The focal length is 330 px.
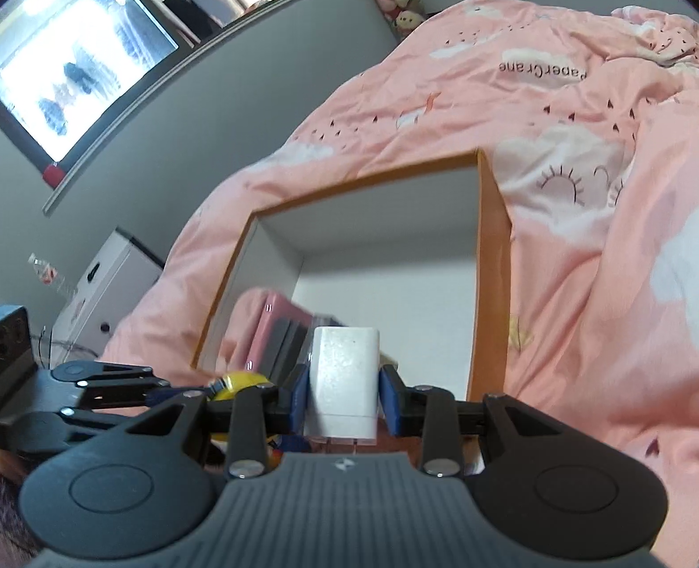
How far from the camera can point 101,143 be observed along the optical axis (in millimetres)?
1015

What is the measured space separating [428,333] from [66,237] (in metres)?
1.45

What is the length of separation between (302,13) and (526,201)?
178.9 centimetres

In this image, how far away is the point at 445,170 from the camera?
10.93 inches

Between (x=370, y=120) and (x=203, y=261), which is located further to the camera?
(x=370, y=120)

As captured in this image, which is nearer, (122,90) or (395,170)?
(395,170)

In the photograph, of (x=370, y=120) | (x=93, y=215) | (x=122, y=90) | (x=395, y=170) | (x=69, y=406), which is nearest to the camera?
(x=69, y=406)

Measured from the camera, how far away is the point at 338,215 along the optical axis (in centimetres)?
38.4

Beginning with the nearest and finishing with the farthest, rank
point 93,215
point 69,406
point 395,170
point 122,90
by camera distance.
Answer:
1. point 69,406
2. point 395,170
3. point 93,215
4. point 122,90

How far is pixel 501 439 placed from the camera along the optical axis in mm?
63

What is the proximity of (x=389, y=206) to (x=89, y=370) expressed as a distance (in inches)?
12.62

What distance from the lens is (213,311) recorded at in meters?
0.36

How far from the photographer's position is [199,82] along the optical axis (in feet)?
3.95

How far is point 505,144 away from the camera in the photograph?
335 mm

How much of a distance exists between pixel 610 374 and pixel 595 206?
216mm

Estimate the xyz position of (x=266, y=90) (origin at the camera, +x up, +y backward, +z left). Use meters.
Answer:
(0.963, -1.420, 0.408)

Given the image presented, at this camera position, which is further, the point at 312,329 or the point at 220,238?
the point at 220,238

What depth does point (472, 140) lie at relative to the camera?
0.37 meters

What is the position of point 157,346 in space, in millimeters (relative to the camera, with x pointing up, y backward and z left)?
(-78, -373, 247)

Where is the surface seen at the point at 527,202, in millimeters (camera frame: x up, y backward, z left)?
(93, -329, -200)

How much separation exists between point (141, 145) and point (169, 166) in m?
0.17

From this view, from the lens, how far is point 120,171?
110.5 cm

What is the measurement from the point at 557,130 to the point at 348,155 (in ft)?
1.07
